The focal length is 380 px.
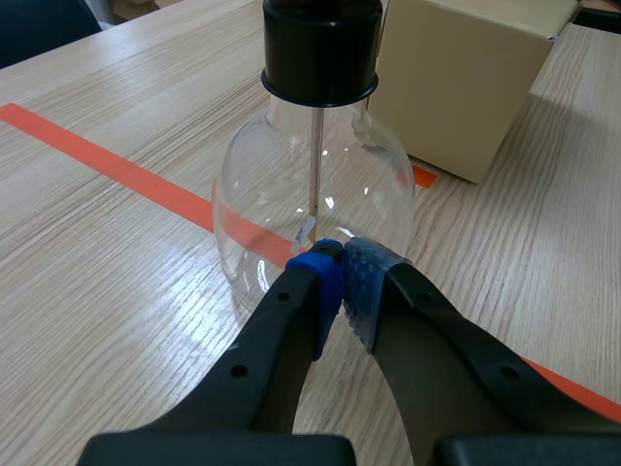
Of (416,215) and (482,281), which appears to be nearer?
(482,281)

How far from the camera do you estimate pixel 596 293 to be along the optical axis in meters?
0.215

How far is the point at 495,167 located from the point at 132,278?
26.1 cm

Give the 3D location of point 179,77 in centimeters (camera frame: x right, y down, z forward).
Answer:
(-12.4, -15.0, 34.8)

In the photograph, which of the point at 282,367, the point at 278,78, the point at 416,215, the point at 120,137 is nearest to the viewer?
the point at 282,367

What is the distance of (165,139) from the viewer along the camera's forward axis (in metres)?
0.287

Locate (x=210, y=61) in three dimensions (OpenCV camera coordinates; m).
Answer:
(-0.101, -0.175, 0.371)

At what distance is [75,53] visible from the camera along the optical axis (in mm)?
367

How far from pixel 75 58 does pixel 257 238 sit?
346 millimetres

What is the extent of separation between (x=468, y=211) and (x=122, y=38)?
0.386 metres

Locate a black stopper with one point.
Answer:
(319, 44)

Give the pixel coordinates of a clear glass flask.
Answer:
[310,209]

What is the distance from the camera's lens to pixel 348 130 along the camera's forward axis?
0.127 m

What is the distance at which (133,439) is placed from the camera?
46 mm

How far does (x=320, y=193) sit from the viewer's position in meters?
0.132

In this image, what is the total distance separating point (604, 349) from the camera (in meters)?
0.192

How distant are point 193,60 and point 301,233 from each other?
1.022 feet

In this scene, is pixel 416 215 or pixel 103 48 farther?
pixel 103 48

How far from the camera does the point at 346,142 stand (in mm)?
128
